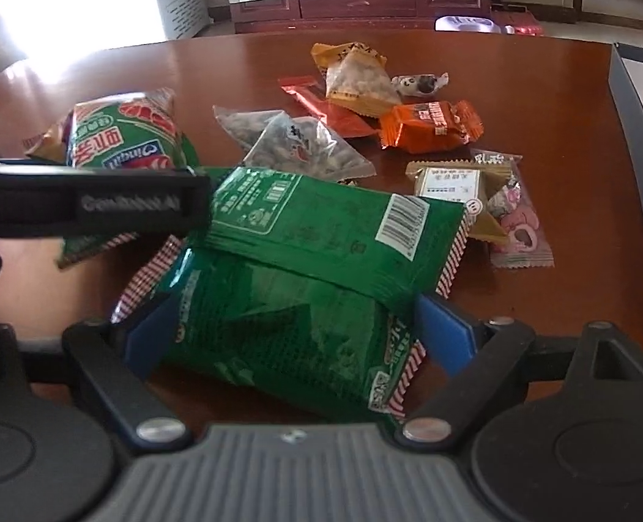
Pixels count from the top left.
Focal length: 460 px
From the viewpoint of this photo, the surface at [557, 126] is 30.5 centimetres away.
In the real scene, the surface at [268, 120] and the surface at [2, 53] are separated by 139.0 centimetres, point to point.
The camera is separated from the surface at [577, 255] by 21.8 centimetres.
In the depth comparison of the surface at [519, 20] and the surface at [2, 53], the closer one is the surface at [2, 53].
